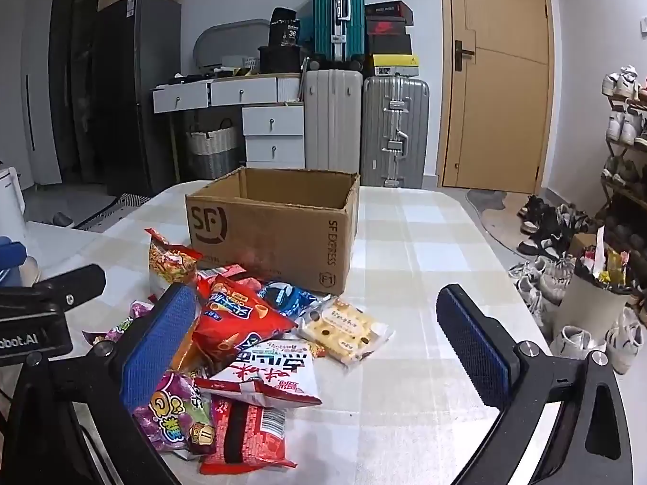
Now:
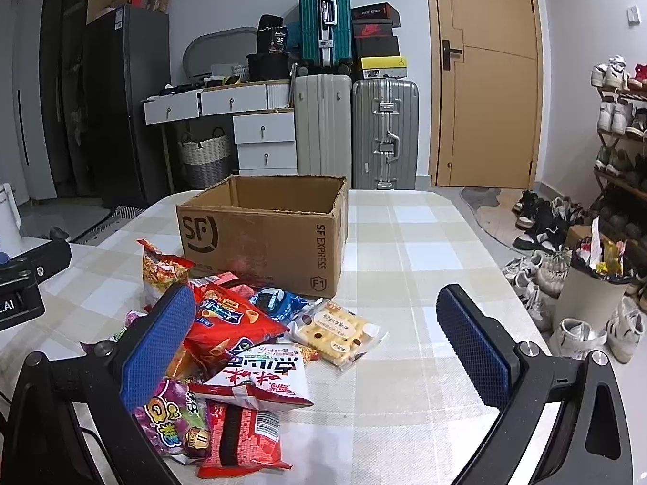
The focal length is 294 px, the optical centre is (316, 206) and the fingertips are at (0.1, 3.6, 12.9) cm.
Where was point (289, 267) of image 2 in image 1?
[298, 262]
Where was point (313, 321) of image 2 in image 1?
[321, 317]
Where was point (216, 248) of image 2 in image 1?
[225, 239]
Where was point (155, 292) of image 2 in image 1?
[161, 282]
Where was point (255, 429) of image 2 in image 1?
[260, 426]
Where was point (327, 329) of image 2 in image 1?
[335, 326]
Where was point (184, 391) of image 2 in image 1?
[189, 385]
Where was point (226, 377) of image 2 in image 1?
[234, 373]
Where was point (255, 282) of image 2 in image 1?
[263, 276]
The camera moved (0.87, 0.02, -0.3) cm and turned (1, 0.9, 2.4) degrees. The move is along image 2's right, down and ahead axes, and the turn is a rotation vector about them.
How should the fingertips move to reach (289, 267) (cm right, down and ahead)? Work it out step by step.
Match in image 1: (298, 262)
Lens distortion: small
Corrected for the turn = (298, 262) rotated by (-1, -0.9, -2.4) degrees = (296, 268)
Parallax in x = 296 - 289 = 7 px, too small to triangulate
Estimated depth ≈ 31.7 cm
Right of the camera ≈ -3.0 cm
Down from the camera ≈ 6.7 cm
Offset = (right, down, depth) - fingertips = (-3.0, 6.7, 31.7) - (0.1, 3.6, 12.9) = (-3.1, 3.1, 18.8) cm
Would closing now pinch that exact spot? no
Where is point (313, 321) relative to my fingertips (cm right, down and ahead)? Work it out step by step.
Match in image 1: (321, 317)
Lens distortion: small
Corrected for the turn = (321, 317) rotated by (-1, -0.9, -2.4) degrees = (321, 323)
Parallax in x = 321 - 313 = 8 px, too small to triangulate
Estimated depth ≈ 28.0 cm
Right of the camera ≈ -0.3 cm
Down from the camera ≈ 11.6 cm
Offset = (right, down, depth) - fingertips = (-0.3, 11.6, 28.0) - (0.1, 3.6, 12.9) = (-0.4, 8.0, 15.1) cm
Would closing now pinch that exact spot? no
